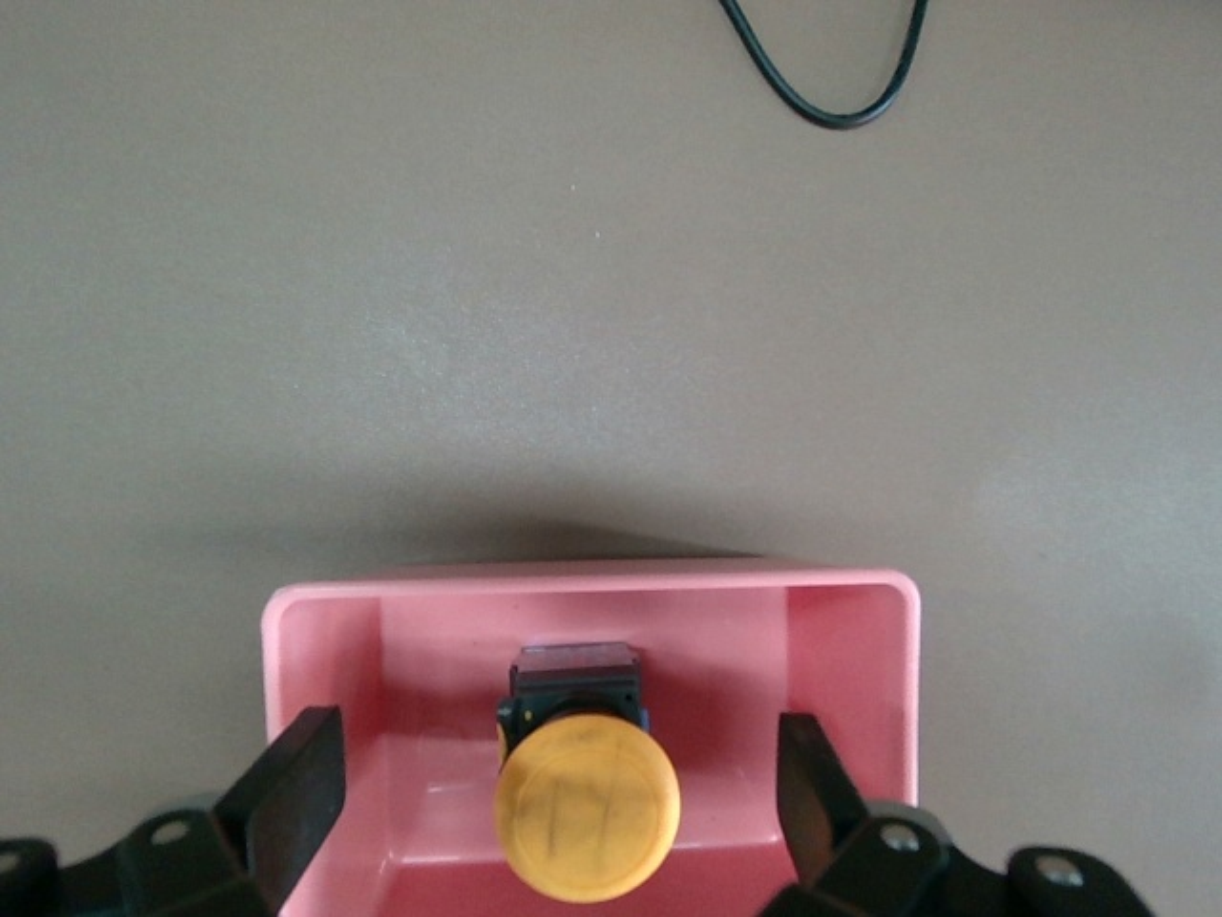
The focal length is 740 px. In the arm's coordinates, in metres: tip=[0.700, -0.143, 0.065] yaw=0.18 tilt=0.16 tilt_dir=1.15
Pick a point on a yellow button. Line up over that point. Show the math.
Yellow button: at (587, 788)
Where the gripper would land: (567, 730)
Error right in the picture ≈ 0.004 m
Error up in the picture ≈ -0.008 m
Picture right, in the arm's axes = (cos(yaw), sin(yaw)) = (cos(0.18), sin(0.18)) = (0.984, 0.179)
Picture up, in the arm's axes = (-sin(yaw), cos(yaw)) = (-0.179, 0.984)
Move = error right × picture right + error up × picture up = 0.004 × (0.984, 0.179) + (-0.008) × (-0.179, 0.984) = (0.005, -0.007) m
New position = tip + move = (0.700, -0.143) + (0.005, -0.007) = (0.705, -0.150) m
Distance to move = √(0.005² + (-0.007)²) = 0.009 m
Already lined up (within 0.02 m)? 0.009 < 0.02, so yes
